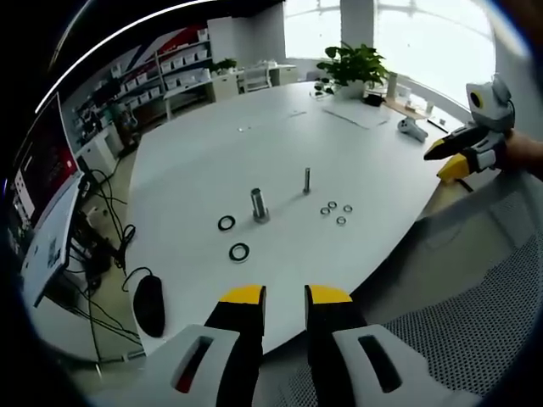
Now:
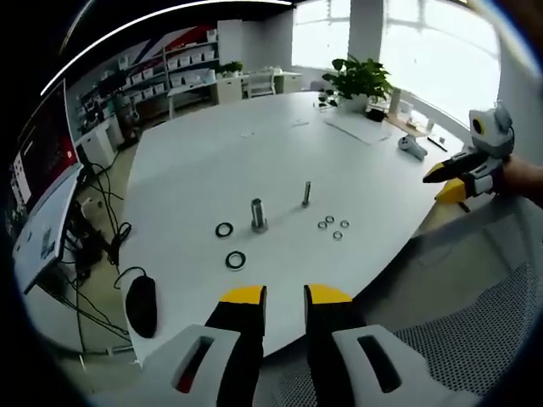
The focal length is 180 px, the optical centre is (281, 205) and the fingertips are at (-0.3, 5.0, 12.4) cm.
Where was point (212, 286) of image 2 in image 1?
[216, 279]
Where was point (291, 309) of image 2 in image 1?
[293, 305]
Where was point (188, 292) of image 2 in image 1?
[194, 288]
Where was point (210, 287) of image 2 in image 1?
[215, 280]
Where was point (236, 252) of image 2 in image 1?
[240, 244]
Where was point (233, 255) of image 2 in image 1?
[237, 247]
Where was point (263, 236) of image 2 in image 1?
[265, 226]
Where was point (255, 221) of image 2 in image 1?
[257, 211]
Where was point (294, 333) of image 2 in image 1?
[296, 328]
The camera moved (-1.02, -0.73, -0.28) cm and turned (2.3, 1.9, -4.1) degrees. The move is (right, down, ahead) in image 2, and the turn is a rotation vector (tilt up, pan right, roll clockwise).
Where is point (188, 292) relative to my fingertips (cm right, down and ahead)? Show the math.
Same point in image 1: (194, 288)
Lens distortion: too large to triangulate
Estimated depth ~ 24.7 cm
Right of the camera ~ -15.6 cm
Down from the camera ~ 14.6 cm
From the fingertips = (right, down, depth) - fingertips = (-15.6, 14.6, 24.7) - (-0.3, 5.0, 12.4) = (-15.3, 9.6, 12.3) cm
Would closing now pinch that exact spot? no
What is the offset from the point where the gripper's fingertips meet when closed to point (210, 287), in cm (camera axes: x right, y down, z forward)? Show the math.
Same point in image 1: (215, 280)
Lens distortion: too large to triangulate
Estimated depth ~ 25.7 cm
Right of the camera ~ -11.7 cm
Down from the camera ~ 13.6 cm
From the fingertips = (right, down, depth) - fingertips = (-11.7, 13.6, 25.7) - (-0.3, 5.0, 12.4) = (-11.4, 8.6, 13.3) cm
Would closing now pinch that exact spot? no
